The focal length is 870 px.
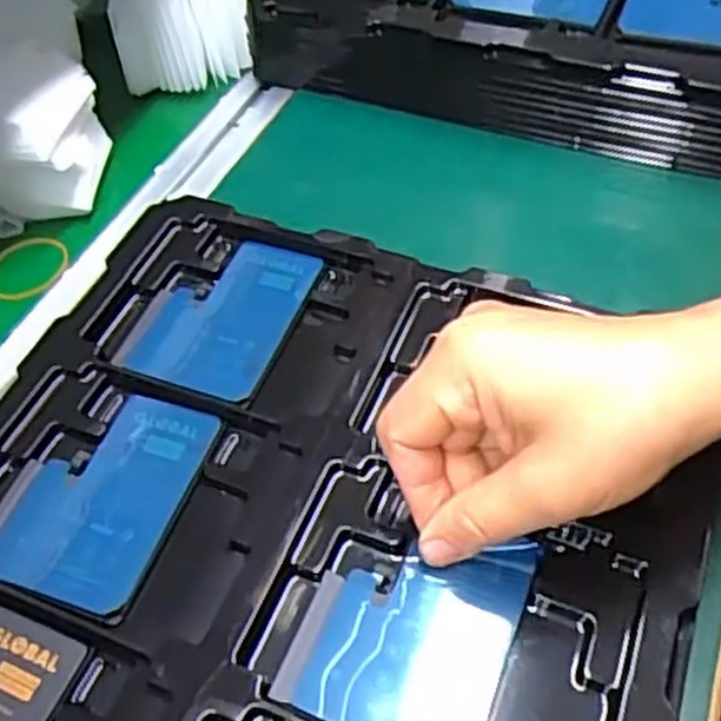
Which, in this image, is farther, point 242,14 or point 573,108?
point 242,14

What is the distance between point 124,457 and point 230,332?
73mm

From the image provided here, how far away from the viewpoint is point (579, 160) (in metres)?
0.492

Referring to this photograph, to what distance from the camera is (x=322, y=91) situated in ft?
1.791

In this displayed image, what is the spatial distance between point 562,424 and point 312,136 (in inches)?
12.21

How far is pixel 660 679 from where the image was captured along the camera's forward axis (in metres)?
0.283

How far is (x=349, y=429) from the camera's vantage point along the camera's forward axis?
1.125 ft

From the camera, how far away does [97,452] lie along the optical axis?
1.146ft

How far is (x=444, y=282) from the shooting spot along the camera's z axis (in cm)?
39.2

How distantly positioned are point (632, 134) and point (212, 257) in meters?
0.240

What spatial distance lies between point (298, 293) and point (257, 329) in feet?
0.092

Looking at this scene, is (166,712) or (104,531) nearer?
(166,712)

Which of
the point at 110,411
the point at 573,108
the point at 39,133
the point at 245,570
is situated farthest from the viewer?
the point at 573,108

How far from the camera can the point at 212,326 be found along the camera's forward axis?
38.8cm

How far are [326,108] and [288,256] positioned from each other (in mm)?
167

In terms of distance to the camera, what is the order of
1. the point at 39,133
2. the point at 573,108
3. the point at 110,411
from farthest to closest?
the point at 573,108 > the point at 39,133 > the point at 110,411

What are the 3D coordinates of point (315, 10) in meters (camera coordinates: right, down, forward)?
(-0.028, -0.217, 0.531)

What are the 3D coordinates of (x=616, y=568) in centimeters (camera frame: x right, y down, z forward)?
(8.9, 7.2, 31.1)

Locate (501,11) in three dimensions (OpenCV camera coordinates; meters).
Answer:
(0.085, -0.210, 0.520)

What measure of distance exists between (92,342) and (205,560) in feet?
0.386

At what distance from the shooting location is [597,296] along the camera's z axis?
0.441m

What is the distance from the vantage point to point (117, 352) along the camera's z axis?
0.381 m

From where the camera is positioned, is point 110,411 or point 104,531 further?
point 110,411
